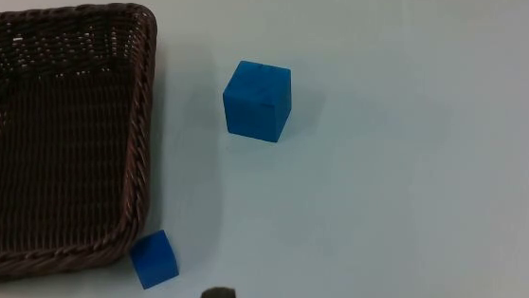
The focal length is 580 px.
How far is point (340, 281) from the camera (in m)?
0.433
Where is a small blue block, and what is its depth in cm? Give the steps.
Location: (154, 259)
Edges: (144, 236), (163, 281)
Span in pixels = √((163 - 144)² + (281 - 236)²) = 49 px
Actual span ≈ 3.7 cm
Distance from the camera = focal length · actual span / span in pixels = 580 · 3.7 / 49 = 43.8 cm
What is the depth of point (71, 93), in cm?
57.6
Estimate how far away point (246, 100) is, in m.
0.498
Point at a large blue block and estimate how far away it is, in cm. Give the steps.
Location: (258, 100)
Edges: (250, 137), (263, 64)
Span in pixels = √((263 - 250)² + (137 - 64)²) = 74 px
Actual span ≈ 6.7 cm
Distance from the camera = focal length · actual span / span in pixels = 580 · 6.7 / 74 = 52.5 cm
